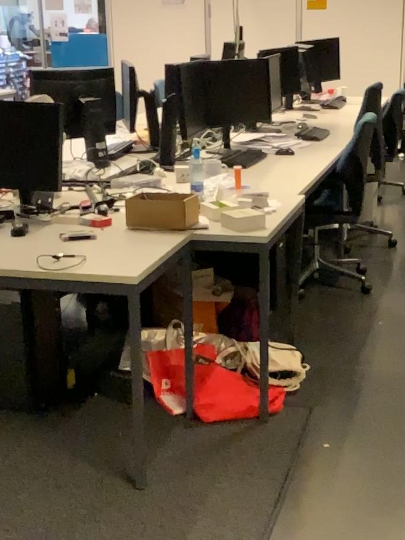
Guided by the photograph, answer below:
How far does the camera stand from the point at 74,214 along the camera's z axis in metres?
3.73

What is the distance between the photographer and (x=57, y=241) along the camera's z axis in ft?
10.9

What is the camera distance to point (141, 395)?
3.84 m

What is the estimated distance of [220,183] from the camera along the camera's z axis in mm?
4153

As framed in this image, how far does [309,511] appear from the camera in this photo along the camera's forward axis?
293cm

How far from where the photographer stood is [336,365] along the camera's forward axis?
4.14 m

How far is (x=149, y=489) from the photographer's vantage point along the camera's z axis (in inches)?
122

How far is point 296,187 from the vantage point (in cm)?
432

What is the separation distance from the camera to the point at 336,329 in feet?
15.1
